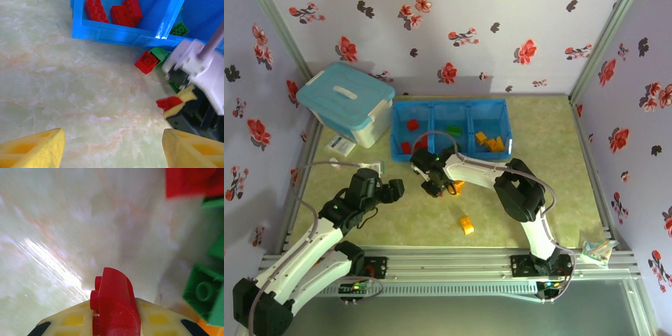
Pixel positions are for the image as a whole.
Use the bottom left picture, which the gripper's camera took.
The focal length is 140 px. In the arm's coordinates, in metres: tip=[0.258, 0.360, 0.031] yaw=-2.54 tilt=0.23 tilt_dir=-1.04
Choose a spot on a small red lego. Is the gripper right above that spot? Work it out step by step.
Small red lego: at (114, 307)
Where the gripper would land: (115, 305)
Offset right in the image ≈ -0.001 m
Offset up in the image ≈ 0.016 m
Image right, in the arm's axes = (cos(yaw), sin(yaw)) = (cos(-2.54), sin(-2.54)) = (-0.824, -0.566)
Image up, in the arm's axes = (-sin(yaw), cos(yaw)) = (0.566, -0.824)
Move = offset right * image right + offset up * image up = -0.001 * (-0.824, -0.566) + 0.016 * (0.566, -0.824) = (0.010, -0.013) m
Target = tip + move = (0.258, 0.360) + (0.010, -0.013) = (0.268, 0.347) m
Distance to move = sqrt(0.010^2 + (-0.013)^2) = 0.016 m
Lined up (within 0.02 m)? 0.016 < 0.02, so yes
